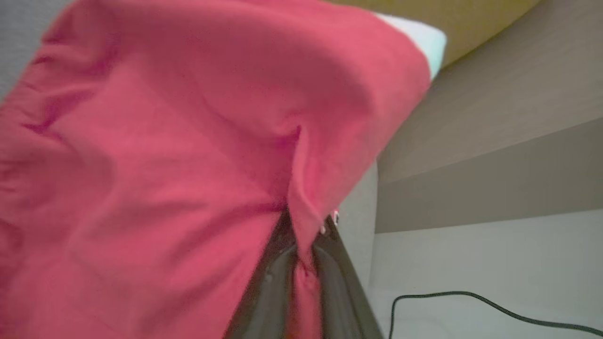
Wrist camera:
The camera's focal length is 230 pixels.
Q: Let me check the distance from the spot at column 493, row 56 to the spot at column 508, row 43. (in meters) Just the number.
A: 0.021
Q: Please give distance of the spot at column 444, row 17 from the spot at column 500, row 17. (in meters) Just the number.
A: 0.067
Q: Depth estimate for the spot at column 500, row 17, please. (in meters) Just the number.
A: 0.265
Q: Tell me the distance between the camera and the spot at column 493, row 56. (in meters) Just the number.
A: 0.311
Q: At what distance from the camera does the spot at column 444, row 17 appear? (in meters) Just the number.
A: 0.274
